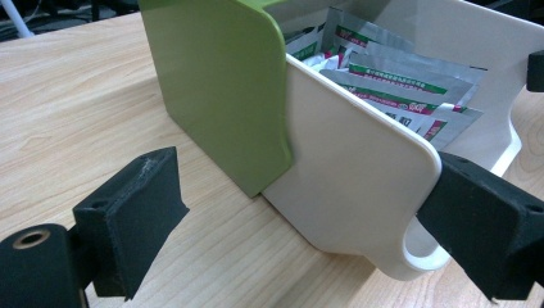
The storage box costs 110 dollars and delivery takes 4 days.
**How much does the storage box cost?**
The storage box costs 110 dollars.

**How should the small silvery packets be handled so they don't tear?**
Pinch them gently.

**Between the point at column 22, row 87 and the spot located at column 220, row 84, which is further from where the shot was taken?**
Looking at the spot located at column 220, row 84 and the point at column 22, row 87, the one further back is the point at column 22, row 87.

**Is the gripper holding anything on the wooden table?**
The right-hand jaw is next to the white part of the container, but nothing is clearly gripped between the two jaws.

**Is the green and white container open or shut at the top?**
It is open at the top.

